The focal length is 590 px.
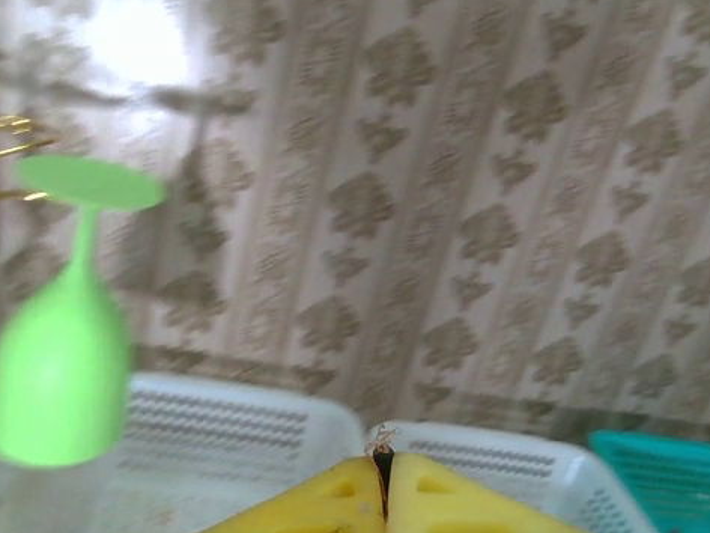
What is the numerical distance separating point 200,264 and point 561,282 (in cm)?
38.9

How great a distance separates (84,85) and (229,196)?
0.152 meters

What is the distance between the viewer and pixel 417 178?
0.577 m

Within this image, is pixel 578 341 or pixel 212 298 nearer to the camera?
pixel 212 298

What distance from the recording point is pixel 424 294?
2.064 ft

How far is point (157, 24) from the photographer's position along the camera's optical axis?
49.4 centimetres

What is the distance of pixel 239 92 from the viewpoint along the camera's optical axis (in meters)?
0.524

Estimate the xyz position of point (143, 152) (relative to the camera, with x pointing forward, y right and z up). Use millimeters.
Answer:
(533, -190, 102)

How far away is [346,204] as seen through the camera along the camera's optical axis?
0.578 meters

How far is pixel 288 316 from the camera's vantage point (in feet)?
2.024

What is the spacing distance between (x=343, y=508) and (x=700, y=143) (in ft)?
2.177

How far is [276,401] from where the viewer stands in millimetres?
572

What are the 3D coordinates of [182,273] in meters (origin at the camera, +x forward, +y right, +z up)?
(0.582, -0.169, -0.007)

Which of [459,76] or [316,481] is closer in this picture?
[316,481]

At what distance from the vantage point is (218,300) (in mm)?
599

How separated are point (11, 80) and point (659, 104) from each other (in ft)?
1.972

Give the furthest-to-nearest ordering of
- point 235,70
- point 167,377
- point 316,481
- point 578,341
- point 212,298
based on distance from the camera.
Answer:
1. point 578,341
2. point 212,298
3. point 167,377
4. point 235,70
5. point 316,481
